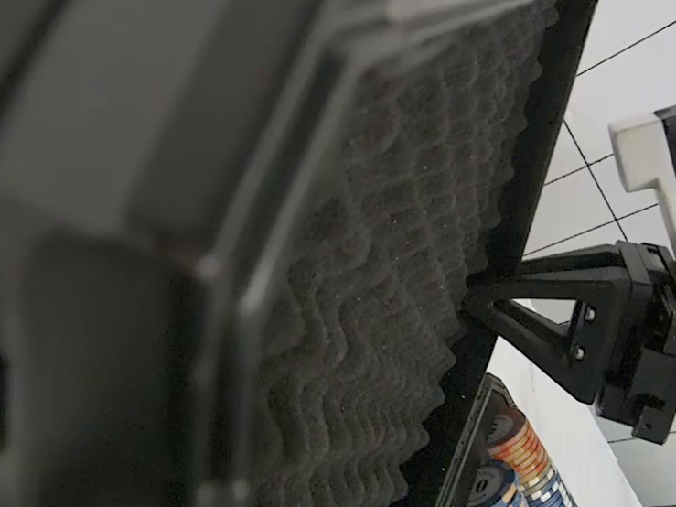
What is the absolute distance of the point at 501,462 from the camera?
342mm

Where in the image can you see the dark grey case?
[126,145]

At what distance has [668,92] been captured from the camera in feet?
2.074

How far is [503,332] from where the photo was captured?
1.202 ft

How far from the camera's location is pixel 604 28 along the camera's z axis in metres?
0.635

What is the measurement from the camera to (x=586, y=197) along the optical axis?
2.259ft

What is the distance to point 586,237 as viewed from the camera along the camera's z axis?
27.59 inches

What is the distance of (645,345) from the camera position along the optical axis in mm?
328

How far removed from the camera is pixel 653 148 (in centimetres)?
31.1
